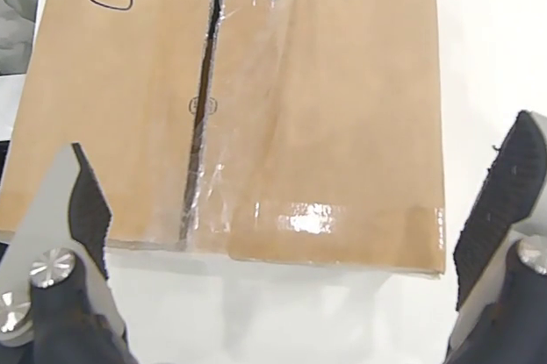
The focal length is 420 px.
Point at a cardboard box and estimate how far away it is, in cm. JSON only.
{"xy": [260, 109], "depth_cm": 21.4}
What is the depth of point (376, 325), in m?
0.329
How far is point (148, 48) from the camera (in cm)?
23.5
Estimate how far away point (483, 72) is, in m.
0.370
